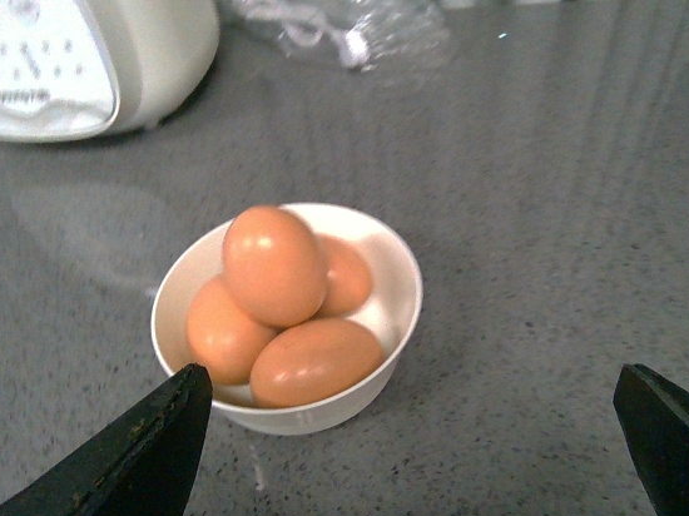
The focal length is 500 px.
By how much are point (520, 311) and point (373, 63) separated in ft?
0.980

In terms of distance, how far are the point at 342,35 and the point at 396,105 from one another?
0.103 m

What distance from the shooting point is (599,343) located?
0.780 ft

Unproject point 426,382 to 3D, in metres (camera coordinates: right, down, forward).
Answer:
(0.038, 0.058, 0.231)

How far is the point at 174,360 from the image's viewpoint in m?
0.208

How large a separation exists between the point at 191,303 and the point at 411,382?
108mm

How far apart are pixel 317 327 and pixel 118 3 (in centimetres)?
27.1

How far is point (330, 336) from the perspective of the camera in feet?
0.666

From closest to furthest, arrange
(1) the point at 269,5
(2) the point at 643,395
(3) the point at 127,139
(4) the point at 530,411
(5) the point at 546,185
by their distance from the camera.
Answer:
(2) the point at 643,395, (4) the point at 530,411, (5) the point at 546,185, (3) the point at 127,139, (1) the point at 269,5

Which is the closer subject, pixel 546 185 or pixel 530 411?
pixel 530 411

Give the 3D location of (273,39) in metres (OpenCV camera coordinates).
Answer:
(-0.075, -0.231, 0.533)

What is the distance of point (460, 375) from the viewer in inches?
9.17

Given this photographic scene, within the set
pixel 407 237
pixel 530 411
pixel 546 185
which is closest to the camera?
pixel 530 411

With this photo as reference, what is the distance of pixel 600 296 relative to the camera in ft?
0.848

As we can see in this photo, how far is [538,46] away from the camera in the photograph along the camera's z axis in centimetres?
48.6

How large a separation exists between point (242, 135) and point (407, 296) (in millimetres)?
245

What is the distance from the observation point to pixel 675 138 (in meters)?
0.355

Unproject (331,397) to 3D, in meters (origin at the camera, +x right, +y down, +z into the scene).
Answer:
(-0.005, 0.050, 0.179)

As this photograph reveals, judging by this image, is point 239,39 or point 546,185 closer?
point 546,185

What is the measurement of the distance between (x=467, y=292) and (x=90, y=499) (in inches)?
8.90

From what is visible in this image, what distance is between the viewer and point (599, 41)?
48.3cm

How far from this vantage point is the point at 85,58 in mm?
338
